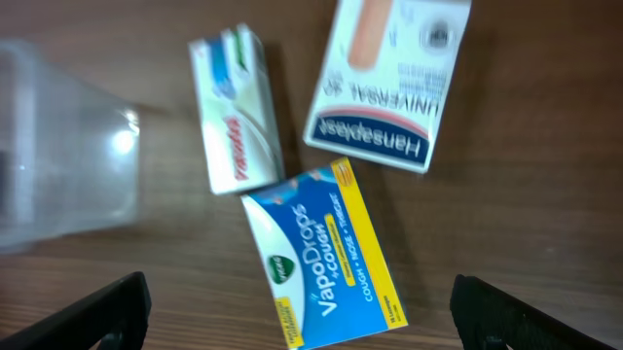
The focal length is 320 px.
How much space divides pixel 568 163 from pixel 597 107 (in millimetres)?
41

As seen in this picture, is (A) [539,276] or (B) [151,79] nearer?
(A) [539,276]

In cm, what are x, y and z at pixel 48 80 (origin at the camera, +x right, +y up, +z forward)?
(-16.5, 5.9, 19.8)

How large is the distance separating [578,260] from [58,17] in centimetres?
49.7

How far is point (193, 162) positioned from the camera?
0.885 ft

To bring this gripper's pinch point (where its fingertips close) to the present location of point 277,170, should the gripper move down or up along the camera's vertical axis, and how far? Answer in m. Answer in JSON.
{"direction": "up", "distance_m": 0.037}

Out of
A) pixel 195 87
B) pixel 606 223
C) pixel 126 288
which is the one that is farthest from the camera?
pixel 195 87

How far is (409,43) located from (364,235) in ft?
0.422

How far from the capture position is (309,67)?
0.832 ft

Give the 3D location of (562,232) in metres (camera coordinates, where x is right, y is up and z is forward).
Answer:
(0.164, -0.038, 0.202)

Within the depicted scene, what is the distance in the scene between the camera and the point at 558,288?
0.200 metres

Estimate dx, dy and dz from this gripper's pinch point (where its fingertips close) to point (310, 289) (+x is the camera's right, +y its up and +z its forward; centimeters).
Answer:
(0.1, -4.2, 11.5)

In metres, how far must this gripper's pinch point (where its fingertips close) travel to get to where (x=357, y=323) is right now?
0.127

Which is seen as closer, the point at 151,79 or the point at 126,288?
the point at 126,288

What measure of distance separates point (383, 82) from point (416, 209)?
3.60 inches

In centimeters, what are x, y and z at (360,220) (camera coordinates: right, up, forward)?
(3.4, -3.1, 20.8)

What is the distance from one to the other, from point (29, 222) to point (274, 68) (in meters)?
0.193

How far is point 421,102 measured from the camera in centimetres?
19.8

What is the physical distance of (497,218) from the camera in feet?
0.693

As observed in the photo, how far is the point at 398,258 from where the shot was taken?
0.224m

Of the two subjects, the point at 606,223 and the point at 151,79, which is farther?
the point at 151,79

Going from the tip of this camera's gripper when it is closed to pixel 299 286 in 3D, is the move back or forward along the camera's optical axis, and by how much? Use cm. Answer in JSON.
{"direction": "forward", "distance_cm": 11.7}

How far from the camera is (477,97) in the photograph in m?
0.222

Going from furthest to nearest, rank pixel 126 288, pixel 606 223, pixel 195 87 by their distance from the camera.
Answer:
pixel 195 87 > pixel 606 223 > pixel 126 288

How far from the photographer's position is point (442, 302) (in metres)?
0.214

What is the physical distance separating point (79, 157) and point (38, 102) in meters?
0.044

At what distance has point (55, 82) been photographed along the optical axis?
0.204 m
